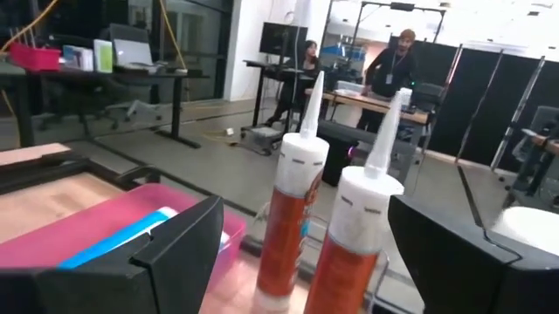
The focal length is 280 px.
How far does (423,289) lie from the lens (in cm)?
8.6

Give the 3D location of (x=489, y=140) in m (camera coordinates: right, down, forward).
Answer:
(3.041, -0.245, 4.157)

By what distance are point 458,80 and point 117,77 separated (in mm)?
4362

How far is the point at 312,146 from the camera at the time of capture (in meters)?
0.283

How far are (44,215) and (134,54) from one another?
2.492 m

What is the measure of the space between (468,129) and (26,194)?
4.962 m

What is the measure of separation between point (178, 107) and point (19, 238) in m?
3.068

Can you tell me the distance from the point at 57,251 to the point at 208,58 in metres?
4.918

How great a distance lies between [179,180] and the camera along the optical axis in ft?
7.808

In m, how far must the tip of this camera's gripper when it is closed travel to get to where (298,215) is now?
0.200

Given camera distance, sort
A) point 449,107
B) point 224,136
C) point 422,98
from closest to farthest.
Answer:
point 422,98, point 224,136, point 449,107

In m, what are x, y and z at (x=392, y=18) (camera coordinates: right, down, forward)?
(1.543, -1.982, 4.011)

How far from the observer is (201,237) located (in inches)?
3.27

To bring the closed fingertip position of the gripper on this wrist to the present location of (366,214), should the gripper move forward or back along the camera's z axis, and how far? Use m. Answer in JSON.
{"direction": "forward", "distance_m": 0.106}

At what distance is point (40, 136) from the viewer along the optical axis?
8.647 feet

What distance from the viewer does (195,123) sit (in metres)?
3.949

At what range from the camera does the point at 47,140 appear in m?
2.589

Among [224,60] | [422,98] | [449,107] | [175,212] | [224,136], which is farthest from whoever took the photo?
[224,60]

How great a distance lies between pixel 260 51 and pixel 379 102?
5.386ft

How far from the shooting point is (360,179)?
22.2 centimetres

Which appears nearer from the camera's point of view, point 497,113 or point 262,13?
point 497,113

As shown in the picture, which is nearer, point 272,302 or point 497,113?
point 272,302

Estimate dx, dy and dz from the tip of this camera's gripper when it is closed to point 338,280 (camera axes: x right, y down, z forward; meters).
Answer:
(0.035, 0.086, 0.130)

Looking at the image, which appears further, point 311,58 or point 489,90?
point 489,90

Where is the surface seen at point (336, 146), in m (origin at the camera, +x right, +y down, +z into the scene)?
(0.505, -0.109, 2.739)

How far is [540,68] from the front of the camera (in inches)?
144.67

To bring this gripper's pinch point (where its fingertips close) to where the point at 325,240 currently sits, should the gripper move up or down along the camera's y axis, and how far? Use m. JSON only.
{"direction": "down", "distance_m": 0.055}
